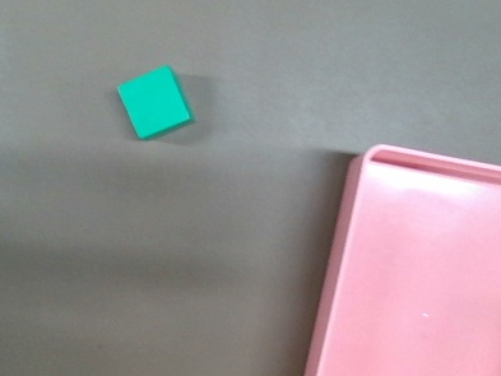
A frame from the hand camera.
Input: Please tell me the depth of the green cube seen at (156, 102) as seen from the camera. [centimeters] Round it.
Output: 42 centimeters
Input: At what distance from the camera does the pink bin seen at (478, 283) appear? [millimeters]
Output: 508 millimeters
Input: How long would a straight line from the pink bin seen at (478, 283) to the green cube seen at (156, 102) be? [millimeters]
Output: 366 millimeters
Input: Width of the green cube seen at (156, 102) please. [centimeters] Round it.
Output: 5 centimeters
